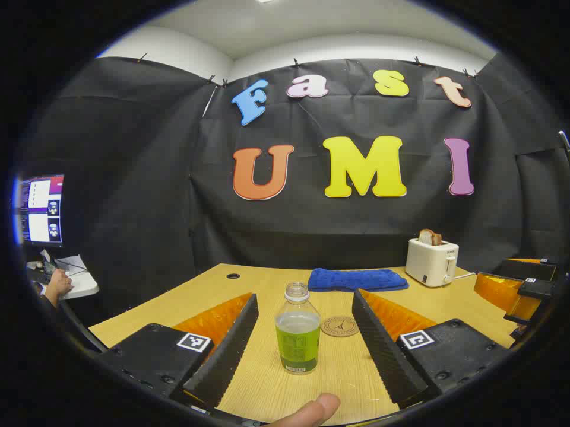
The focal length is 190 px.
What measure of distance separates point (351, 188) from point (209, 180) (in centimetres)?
62.8

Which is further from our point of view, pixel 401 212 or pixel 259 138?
pixel 259 138

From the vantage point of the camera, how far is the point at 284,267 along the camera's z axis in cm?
76.0

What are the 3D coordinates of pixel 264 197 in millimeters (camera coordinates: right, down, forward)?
(-84, -73, 771)

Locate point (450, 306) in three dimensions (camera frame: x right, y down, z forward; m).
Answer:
(0.396, 0.259, 0.270)

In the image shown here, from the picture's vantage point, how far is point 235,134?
0.855m

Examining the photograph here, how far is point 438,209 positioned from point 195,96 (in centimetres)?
138.4

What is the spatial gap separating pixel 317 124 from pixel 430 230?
0.651 m

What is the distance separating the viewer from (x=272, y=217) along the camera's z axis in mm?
752

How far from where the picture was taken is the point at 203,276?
62.7 centimetres

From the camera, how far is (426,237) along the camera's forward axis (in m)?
0.508

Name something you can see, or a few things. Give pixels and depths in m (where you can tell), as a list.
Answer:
- water bottle [297,328]
- coaster [339,326]: 0.309 m

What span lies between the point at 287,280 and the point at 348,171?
504mm

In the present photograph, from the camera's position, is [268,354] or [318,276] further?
[318,276]

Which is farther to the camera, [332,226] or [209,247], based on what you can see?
[209,247]

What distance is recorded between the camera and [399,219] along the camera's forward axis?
24.58 inches

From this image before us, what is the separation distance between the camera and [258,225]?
76.5cm

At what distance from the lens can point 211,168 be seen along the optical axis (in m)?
0.842
